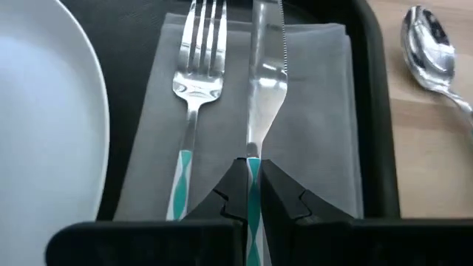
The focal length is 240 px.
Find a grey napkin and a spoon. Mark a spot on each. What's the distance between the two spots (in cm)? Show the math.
Grey napkin: at (310, 119), depth: about 14.0 cm
Spoon: at (432, 41), depth: about 15.4 cm
Offset across the image: about 9.8 cm
Depth offset = 15.4 - 14.0 = 1.4 cm
Straight-line distance = sqrt(offset across the image^2 + depth offset^2) = sqrt(9.8^2 + 1.4^2) = 9.9 cm
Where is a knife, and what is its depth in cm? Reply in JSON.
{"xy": [264, 81], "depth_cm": 10.3}
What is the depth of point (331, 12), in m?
0.169
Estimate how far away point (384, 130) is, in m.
0.128
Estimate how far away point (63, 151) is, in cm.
13.8
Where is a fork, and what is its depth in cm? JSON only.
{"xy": [194, 77], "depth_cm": 14.1}
